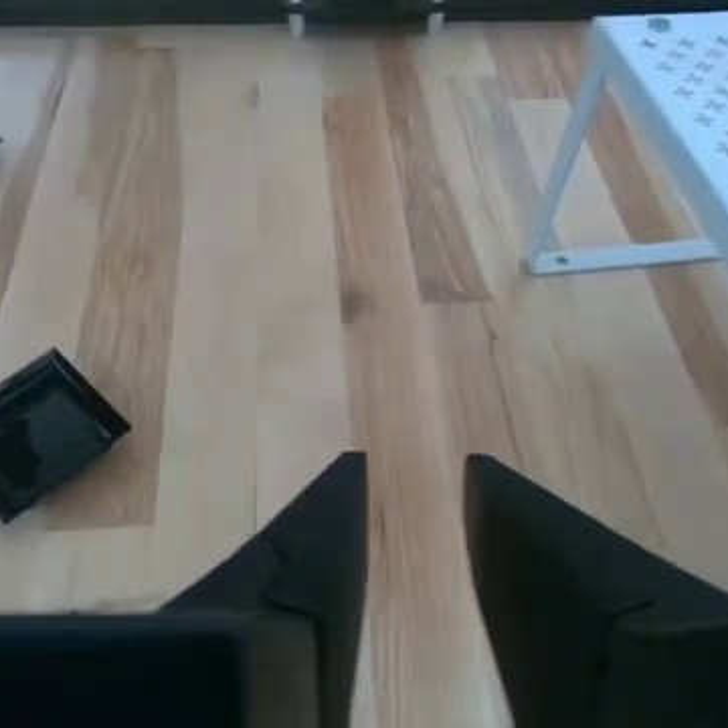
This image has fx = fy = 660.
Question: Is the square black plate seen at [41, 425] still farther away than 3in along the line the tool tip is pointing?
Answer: Yes.

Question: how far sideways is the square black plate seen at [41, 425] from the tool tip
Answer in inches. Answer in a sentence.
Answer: The lateral shift required before the jaws line up with the square black plate seen at [41, 425] is 6.0in left.

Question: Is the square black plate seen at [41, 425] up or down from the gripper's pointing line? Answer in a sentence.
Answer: To aim directly at the square black plate seen at [41, 425], the end effector must shift, in its own frame, down.

